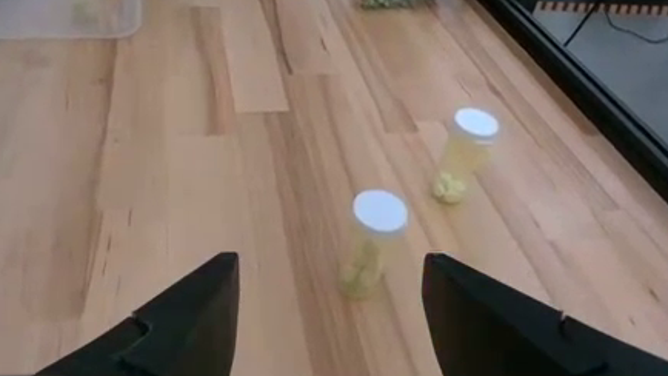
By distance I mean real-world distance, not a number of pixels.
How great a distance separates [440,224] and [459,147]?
51 mm

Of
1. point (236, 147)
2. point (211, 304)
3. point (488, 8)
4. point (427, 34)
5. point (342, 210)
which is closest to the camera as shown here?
point (211, 304)

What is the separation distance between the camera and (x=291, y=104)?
0.394 metres

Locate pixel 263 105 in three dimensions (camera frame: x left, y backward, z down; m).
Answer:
(0.056, -0.389, -0.065)

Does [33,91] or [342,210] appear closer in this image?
[342,210]

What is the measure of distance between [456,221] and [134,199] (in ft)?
0.675

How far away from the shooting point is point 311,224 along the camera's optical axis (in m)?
0.310

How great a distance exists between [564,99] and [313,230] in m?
0.281

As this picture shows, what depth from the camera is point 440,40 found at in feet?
1.649

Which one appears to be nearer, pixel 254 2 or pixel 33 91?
pixel 33 91

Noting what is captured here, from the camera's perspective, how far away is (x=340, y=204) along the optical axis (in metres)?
0.326

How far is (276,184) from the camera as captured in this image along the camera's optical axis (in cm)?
33.0

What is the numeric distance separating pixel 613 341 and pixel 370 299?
21.3 cm

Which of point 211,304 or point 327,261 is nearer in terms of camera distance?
point 211,304

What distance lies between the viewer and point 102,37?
1.390 feet

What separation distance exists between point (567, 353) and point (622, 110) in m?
0.420

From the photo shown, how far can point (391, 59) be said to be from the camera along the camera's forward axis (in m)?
0.466

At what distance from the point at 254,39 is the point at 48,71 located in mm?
178

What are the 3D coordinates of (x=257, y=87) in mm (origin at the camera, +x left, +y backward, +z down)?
(63, -405, -82)

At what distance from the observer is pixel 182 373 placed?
0.065 m

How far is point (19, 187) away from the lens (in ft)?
0.964

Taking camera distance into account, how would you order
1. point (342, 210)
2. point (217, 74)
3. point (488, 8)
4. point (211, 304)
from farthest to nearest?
point (488, 8)
point (217, 74)
point (342, 210)
point (211, 304)

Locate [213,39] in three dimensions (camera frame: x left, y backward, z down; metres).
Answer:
(0.111, -0.448, -0.136)
